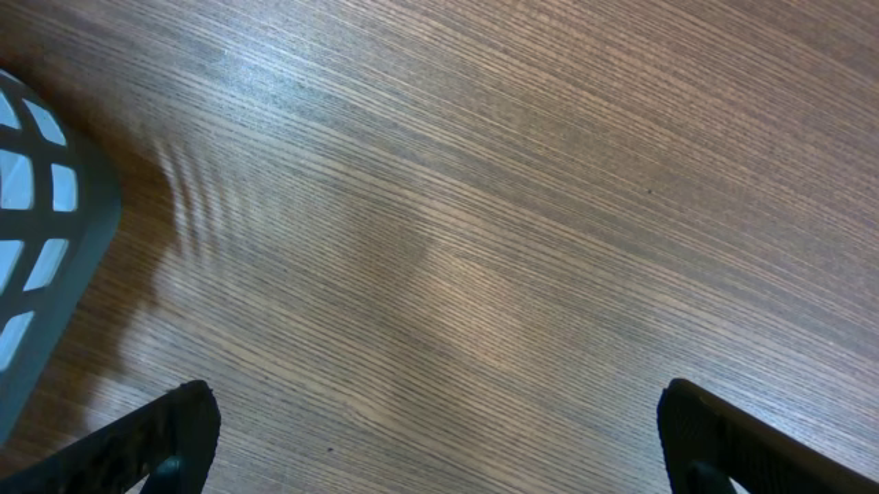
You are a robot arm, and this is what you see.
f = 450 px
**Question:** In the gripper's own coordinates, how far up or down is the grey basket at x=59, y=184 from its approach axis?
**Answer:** up by 0.8 inches

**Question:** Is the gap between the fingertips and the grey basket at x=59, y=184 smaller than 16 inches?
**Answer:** yes

